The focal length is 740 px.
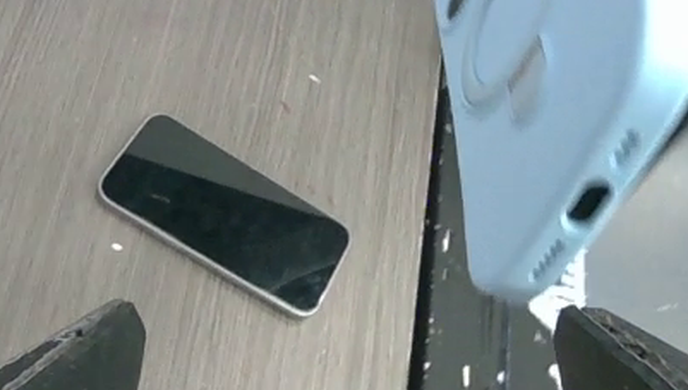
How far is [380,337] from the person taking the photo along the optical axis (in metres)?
0.467

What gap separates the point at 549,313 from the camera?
20.65 inches

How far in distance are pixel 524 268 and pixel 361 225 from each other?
13.66 inches

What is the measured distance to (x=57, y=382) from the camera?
106mm

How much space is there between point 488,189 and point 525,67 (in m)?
0.029

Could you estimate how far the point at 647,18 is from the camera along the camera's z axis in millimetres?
124

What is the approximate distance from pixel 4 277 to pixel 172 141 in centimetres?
12.4

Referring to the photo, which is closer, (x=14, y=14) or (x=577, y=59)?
(x=577, y=59)

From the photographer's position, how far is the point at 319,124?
516mm

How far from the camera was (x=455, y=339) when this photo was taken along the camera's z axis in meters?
0.488

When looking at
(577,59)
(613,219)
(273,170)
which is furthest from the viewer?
(613,219)

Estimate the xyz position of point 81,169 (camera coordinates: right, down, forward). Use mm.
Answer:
(-151, -14, 436)

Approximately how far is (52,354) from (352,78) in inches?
17.67

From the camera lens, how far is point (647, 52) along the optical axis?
0.402 feet

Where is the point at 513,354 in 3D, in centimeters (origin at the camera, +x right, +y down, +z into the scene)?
(11.7, 10.9, 49.9)

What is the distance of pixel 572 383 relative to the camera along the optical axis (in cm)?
13.7

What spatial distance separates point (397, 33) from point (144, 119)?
0.216 m

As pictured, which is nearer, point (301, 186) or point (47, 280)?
point (47, 280)

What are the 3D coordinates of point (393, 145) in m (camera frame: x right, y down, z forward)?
(0.036, -0.035, 0.534)

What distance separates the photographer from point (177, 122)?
18.37 inches

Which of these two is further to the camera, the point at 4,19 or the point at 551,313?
the point at 551,313

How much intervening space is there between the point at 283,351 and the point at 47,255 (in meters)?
0.143

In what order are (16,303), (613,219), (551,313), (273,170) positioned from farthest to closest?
(613,219) → (551,313) → (273,170) → (16,303)
